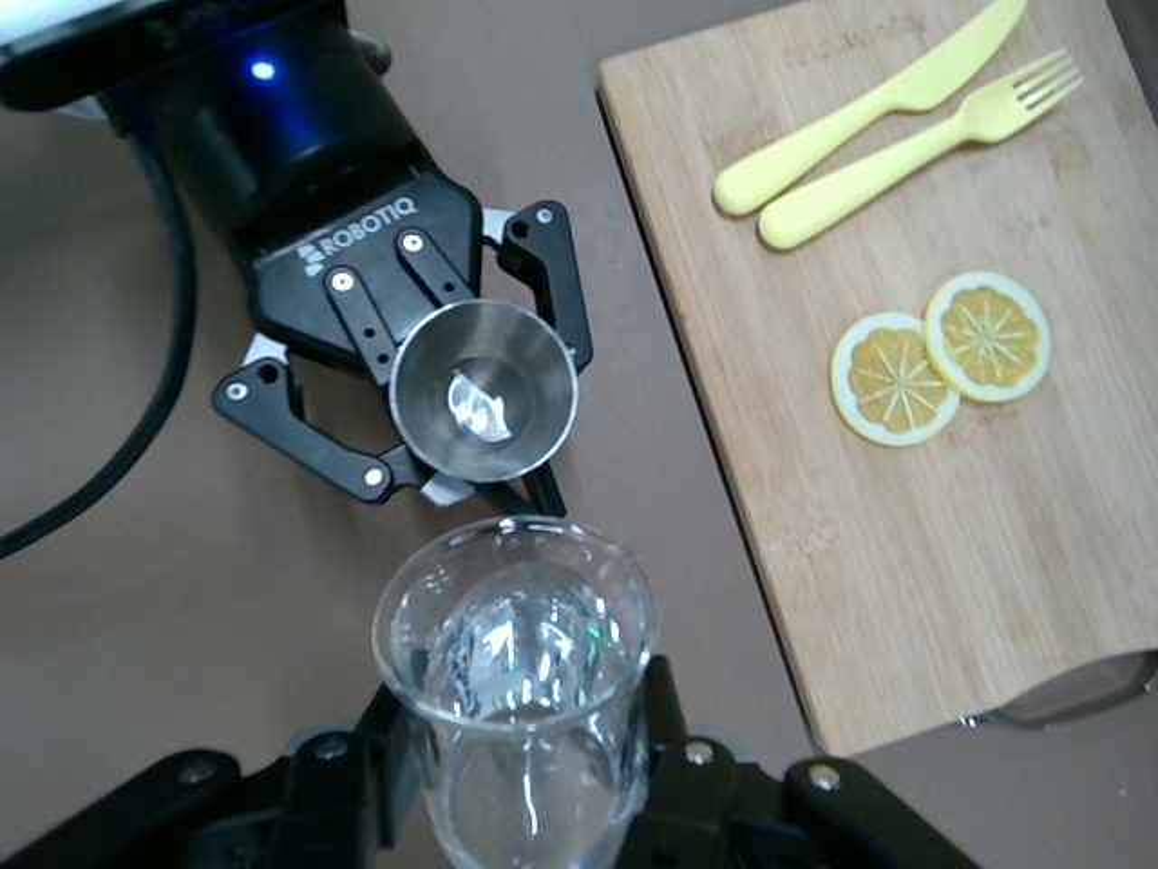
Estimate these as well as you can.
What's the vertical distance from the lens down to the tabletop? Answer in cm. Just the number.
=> 31.9
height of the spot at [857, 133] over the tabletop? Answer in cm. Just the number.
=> 1.9
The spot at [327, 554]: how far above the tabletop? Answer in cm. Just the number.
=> 0.0
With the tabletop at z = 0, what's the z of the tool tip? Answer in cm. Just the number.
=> 15.1
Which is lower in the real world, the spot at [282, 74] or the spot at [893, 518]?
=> spot at [893, 518]
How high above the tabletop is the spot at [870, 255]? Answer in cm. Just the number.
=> 1.7
